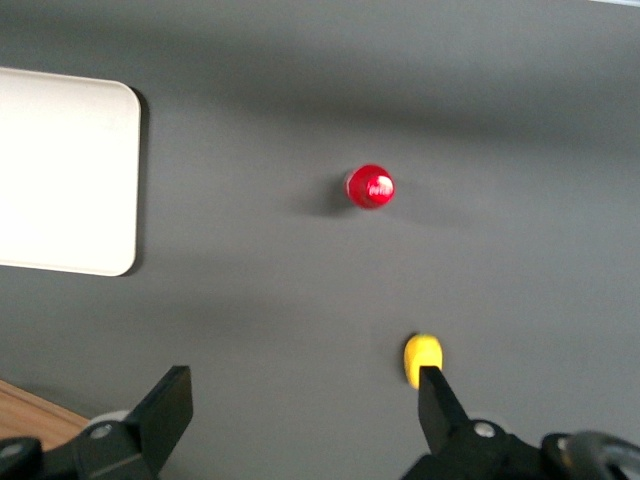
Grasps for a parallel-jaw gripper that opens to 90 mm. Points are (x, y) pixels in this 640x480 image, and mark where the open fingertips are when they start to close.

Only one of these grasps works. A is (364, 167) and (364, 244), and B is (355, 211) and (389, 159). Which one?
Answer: B

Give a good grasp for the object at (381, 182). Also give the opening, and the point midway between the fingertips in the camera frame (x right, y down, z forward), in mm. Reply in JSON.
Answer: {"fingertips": [[347, 186], [398, 187]], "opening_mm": 53, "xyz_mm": [50, -55, 399]}

